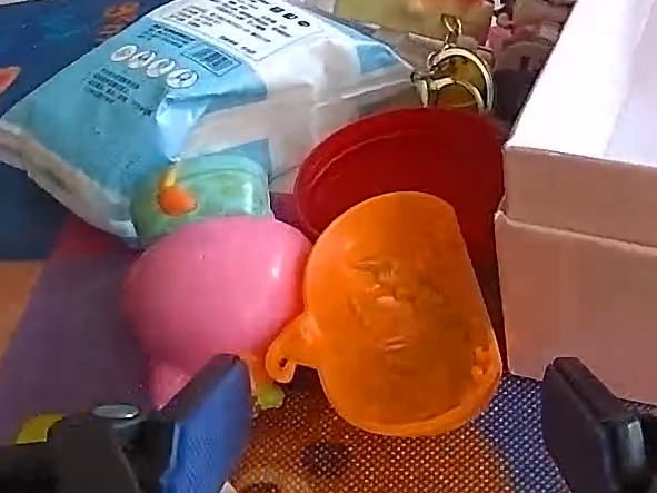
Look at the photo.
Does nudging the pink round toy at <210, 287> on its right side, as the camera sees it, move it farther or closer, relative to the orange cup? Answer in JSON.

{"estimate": "farther"}

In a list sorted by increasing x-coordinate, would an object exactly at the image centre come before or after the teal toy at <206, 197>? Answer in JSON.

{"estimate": "after"}

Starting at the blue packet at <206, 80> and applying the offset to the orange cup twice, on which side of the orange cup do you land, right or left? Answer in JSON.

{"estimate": "right"}

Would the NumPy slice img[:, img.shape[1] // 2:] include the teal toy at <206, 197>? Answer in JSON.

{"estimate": "no"}

